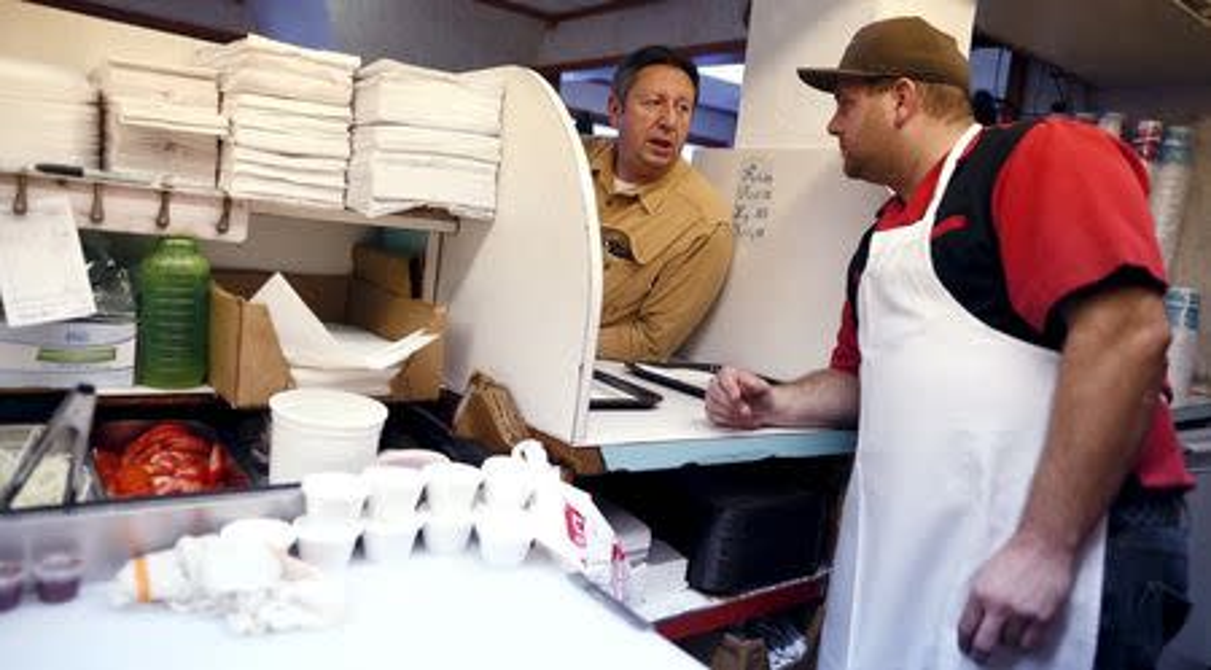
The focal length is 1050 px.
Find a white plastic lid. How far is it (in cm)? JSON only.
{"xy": [329, 410], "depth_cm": 152.1}
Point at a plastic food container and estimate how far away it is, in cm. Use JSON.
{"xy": [321, 431], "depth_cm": 144.5}
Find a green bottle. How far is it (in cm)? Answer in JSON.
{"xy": [173, 316], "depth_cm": 167.7}
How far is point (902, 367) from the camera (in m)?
1.636
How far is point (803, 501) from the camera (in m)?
1.870
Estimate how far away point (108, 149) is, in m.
1.687
